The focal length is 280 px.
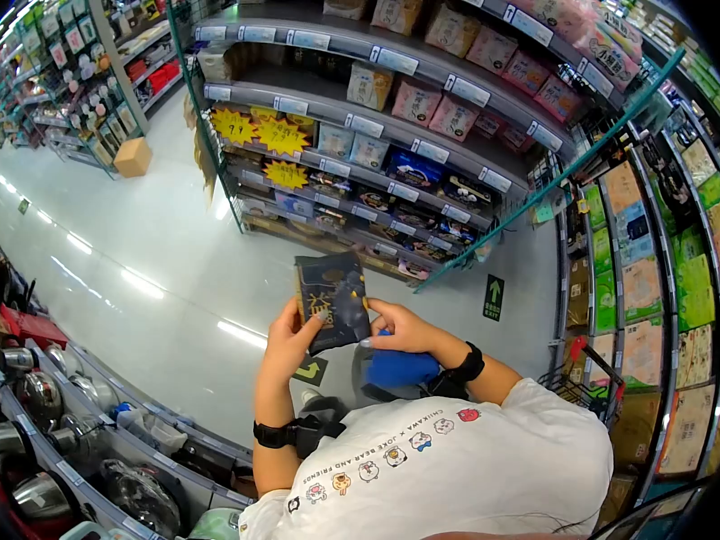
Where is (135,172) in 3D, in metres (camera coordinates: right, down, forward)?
(-1.666, -0.739, 1.476)

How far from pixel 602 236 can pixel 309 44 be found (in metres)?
2.06

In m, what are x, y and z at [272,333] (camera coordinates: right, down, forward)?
(-0.114, 0.083, 0.344)

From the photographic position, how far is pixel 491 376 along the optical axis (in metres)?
0.37

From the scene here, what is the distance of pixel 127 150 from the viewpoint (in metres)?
1.30

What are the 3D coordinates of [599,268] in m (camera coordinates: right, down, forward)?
(1.555, -0.009, 1.292)

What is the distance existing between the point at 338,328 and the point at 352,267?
8.5 cm

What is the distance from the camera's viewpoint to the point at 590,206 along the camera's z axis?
1.50m

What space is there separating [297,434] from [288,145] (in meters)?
0.74

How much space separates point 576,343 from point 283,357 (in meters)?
0.81

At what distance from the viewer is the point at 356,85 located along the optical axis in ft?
1.77

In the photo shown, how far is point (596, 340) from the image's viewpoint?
1.06m

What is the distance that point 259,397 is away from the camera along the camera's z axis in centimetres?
32.1

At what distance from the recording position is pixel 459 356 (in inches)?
14.80

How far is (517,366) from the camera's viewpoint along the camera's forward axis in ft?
5.68

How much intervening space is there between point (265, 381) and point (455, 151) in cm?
64.1

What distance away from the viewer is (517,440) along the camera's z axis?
17.6 centimetres
